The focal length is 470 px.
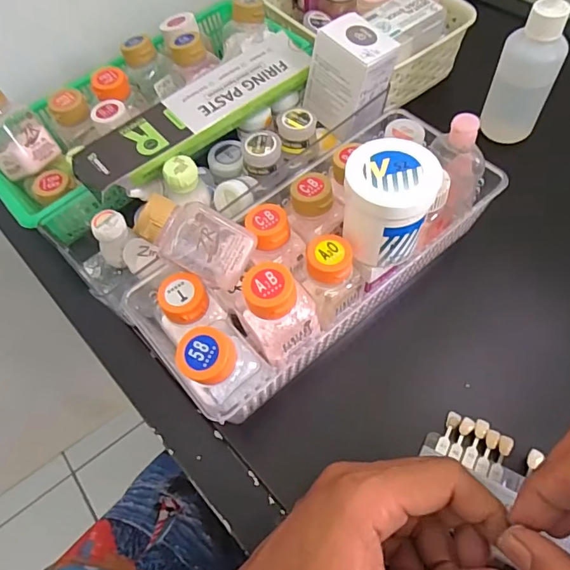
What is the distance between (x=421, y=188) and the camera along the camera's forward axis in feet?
0.897

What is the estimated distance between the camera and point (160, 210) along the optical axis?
0.288 meters

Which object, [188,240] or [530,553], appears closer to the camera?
[530,553]

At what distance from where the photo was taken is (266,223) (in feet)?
1.053

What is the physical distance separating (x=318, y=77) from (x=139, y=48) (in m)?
0.170

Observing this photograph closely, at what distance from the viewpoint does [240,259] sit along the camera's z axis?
0.981 ft

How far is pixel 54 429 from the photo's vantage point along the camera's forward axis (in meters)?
0.930

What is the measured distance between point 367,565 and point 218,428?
0.139 m

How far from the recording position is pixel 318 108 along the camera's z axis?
0.411m

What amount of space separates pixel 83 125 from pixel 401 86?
0.961ft

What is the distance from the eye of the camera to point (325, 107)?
405 mm

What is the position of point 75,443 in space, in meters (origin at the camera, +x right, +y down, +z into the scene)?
(-0.433, 0.328, 0.981)

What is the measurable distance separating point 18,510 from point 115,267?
0.788m

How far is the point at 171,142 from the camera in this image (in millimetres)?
353

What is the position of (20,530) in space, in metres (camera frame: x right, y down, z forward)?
(-0.512, 0.477, 0.919)

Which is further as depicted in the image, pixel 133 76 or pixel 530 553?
pixel 133 76

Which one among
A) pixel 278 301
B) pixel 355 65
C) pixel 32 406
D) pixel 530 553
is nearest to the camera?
pixel 530 553

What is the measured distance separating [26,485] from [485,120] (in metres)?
1.008

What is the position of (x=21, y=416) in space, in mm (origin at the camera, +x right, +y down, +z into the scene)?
(-471, 235, 850)

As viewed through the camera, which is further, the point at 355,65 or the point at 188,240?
the point at 355,65

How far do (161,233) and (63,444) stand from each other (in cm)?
84.6

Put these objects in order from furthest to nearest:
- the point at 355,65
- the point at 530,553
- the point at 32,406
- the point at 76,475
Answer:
the point at 76,475 → the point at 32,406 → the point at 355,65 → the point at 530,553

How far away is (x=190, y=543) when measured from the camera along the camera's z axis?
17.31 inches
